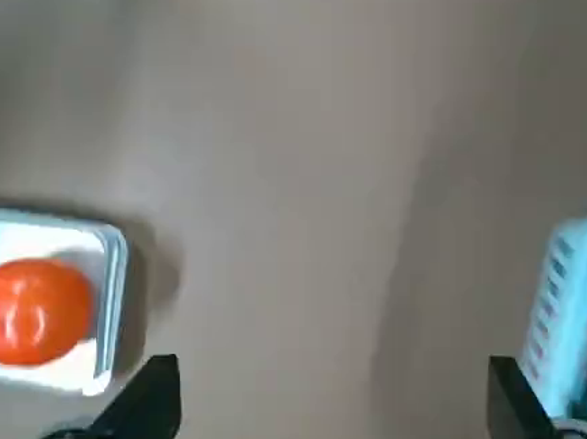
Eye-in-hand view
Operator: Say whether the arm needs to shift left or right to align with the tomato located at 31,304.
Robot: left
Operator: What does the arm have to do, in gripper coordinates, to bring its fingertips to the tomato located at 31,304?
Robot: Left by 23.8 centimetres, down by 6.5 centimetres, forward by 22.0 centimetres.
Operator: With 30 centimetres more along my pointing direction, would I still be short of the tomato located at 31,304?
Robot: No.
